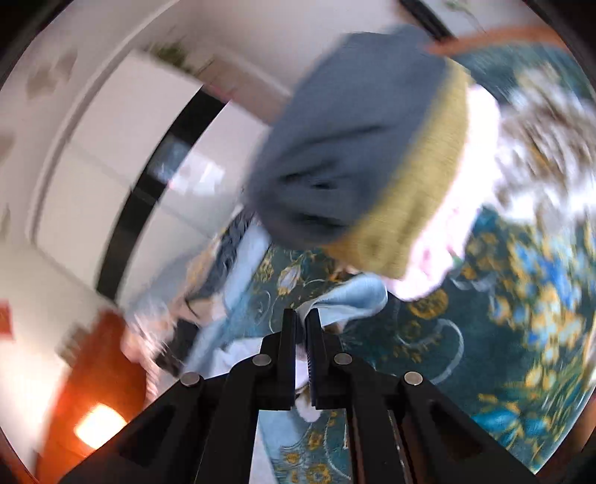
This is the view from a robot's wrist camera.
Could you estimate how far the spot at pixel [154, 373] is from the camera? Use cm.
88.9 cm
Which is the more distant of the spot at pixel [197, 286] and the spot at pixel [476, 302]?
the spot at pixel [197, 286]
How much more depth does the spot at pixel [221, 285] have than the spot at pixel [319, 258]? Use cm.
25.9 cm
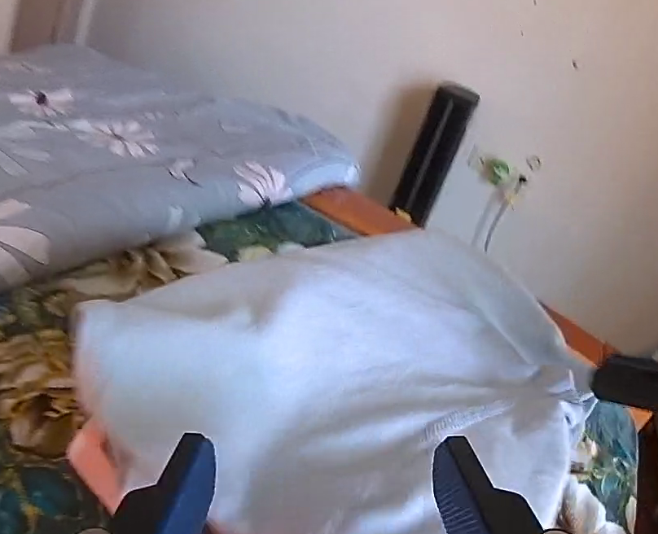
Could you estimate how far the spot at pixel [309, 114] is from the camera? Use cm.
209.3 cm
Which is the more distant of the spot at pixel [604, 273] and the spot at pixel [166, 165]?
the spot at pixel [604, 273]
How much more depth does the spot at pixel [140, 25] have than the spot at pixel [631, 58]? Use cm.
113.5 cm
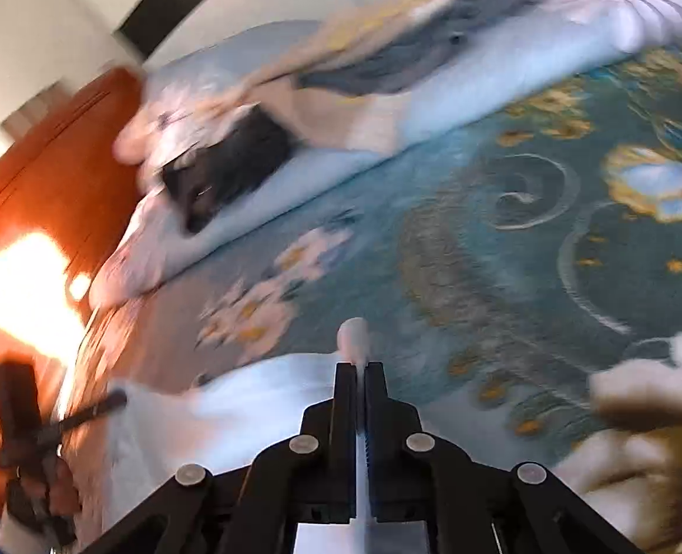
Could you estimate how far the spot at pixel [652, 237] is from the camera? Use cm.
13.6 cm
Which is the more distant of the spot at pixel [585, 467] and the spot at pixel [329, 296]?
the spot at pixel [329, 296]
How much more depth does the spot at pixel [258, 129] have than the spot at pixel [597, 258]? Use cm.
26.8 cm
